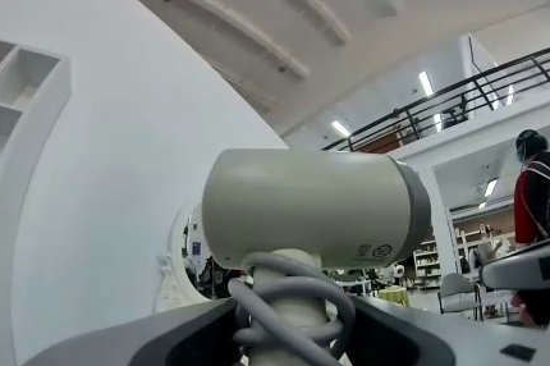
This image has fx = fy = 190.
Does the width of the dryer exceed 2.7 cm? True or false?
true
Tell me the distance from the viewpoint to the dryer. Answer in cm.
about 10.4 cm
